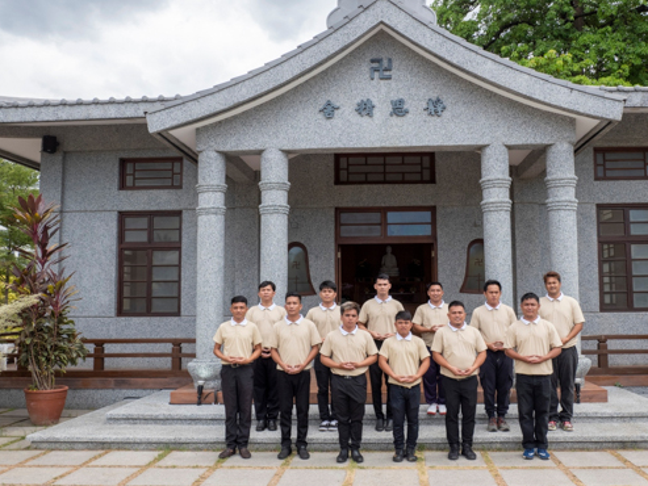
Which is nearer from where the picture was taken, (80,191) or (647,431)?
(647,431)

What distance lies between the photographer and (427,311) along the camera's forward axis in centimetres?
594

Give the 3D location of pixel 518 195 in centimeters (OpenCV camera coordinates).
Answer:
(309, -76, 886)

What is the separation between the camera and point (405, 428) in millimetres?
5945

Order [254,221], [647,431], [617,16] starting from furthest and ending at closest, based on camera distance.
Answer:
[617,16] → [254,221] → [647,431]

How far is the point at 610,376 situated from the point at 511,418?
2371 mm

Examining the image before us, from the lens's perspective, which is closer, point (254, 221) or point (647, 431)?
point (647, 431)

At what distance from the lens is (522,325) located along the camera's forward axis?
522 cm

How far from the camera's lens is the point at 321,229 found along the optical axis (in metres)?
9.26

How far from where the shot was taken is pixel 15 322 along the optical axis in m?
7.33

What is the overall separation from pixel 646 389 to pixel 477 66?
4.87 metres

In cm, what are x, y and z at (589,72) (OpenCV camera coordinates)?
(704, -451, 1465)

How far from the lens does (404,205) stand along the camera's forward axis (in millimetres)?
9136

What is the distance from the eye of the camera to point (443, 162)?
9.08 meters

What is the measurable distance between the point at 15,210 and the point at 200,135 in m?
2.61

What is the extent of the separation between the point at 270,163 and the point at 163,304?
357cm

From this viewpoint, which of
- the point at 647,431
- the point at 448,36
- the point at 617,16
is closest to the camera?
the point at 647,431

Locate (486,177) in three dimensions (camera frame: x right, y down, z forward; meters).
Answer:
(1.95, -0.78, 6.70)

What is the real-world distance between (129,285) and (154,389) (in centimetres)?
200

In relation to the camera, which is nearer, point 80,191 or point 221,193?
point 221,193

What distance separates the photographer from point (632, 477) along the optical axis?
4.60 metres

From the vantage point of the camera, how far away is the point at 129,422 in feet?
21.3

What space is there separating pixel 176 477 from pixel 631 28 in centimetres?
1496
